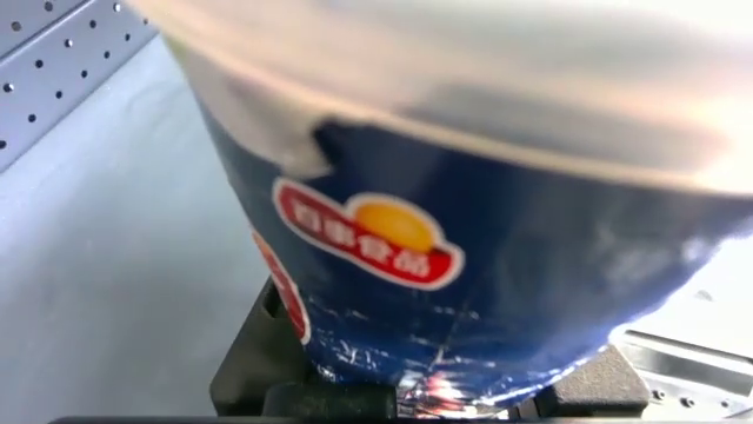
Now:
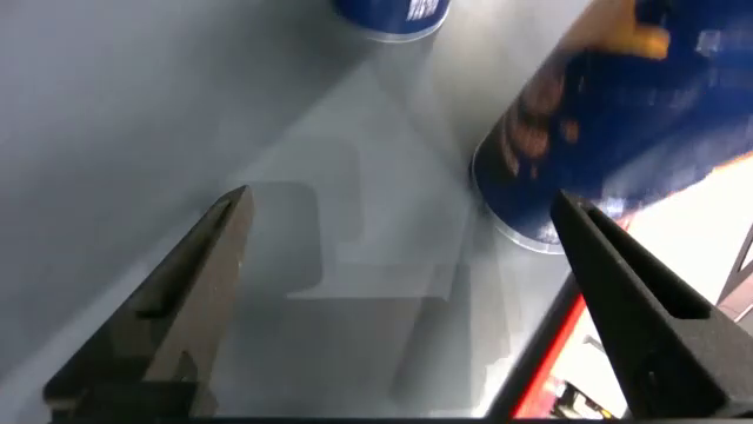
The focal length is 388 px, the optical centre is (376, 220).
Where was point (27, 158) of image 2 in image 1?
out of view
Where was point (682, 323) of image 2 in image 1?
on the gripper
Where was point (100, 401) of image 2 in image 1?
on the gripper
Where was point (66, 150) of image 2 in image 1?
out of view
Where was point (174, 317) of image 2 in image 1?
on the gripper
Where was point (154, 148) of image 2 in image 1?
out of view
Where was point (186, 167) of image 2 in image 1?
out of view
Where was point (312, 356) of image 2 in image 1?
out of view
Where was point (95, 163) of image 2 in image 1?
out of view
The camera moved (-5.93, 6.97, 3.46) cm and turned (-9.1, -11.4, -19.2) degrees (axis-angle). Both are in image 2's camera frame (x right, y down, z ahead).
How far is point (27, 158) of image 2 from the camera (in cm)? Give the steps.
Match in image 1: out of view, so can't triangulate
Depth ≈ 15.0 cm
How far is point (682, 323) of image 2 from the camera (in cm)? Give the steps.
Match in image 1: it moves with the camera, so can't triangulate
Depth ≈ 7.7 cm
